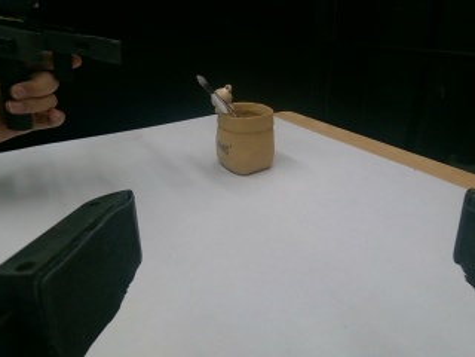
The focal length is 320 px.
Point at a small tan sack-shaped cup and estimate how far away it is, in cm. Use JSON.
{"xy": [247, 130], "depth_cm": 39.6}
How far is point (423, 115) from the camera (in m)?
1.46
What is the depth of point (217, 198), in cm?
37.1
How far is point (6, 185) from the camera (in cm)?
38.9
